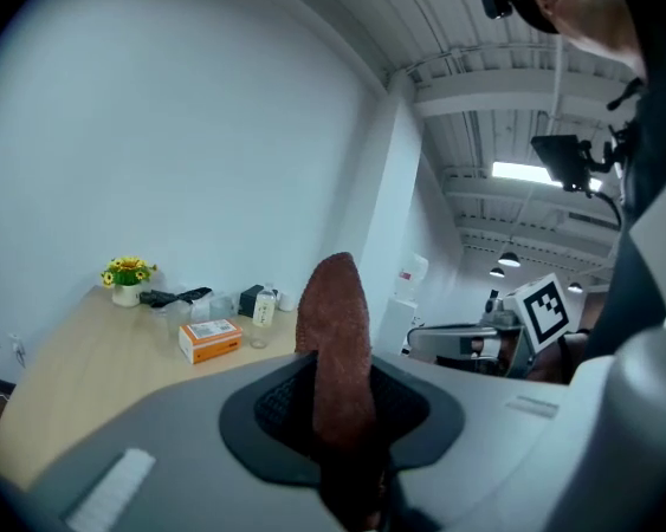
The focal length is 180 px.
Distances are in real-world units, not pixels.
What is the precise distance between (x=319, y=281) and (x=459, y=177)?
362.9cm

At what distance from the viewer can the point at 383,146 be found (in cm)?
116.1

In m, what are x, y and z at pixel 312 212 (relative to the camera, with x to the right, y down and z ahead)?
(-0.128, -0.341, 1.099)

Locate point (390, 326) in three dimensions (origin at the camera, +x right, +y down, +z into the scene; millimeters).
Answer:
(562, 596, 1636)

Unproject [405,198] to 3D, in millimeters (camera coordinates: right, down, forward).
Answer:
(622, -592, 1424)

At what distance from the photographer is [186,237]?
2.124 feet

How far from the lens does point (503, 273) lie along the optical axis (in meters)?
3.24

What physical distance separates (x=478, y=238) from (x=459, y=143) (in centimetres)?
288.0

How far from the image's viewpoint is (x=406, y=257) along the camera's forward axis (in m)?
1.71

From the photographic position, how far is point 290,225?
1.01 m

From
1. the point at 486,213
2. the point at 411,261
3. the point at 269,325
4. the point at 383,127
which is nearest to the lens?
the point at 269,325

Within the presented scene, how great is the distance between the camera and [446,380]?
5.9 centimetres

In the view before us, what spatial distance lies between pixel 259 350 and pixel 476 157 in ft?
10.75

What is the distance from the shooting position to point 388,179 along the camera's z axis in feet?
3.94

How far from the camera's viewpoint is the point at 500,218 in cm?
294.8

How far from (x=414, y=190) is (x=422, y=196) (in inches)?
11.73

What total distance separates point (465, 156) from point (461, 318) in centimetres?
370.8

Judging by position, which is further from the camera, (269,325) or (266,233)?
(266,233)

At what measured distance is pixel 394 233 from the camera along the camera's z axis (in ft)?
4.64

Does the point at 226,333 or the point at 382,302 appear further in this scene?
the point at 382,302

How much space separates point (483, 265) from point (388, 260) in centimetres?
393.5

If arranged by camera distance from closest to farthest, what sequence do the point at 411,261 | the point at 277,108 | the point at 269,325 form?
the point at 269,325 < the point at 277,108 < the point at 411,261

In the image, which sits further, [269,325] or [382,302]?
[382,302]
